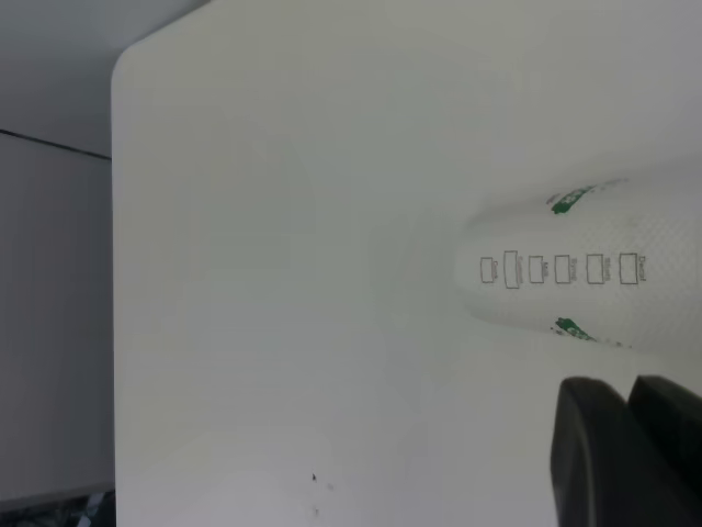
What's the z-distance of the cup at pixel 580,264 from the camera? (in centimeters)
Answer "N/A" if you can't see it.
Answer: about 29.0 cm
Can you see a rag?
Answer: no
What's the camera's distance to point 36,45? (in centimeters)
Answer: about 60.6 cm
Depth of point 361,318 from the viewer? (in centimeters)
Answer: about 43.9 cm
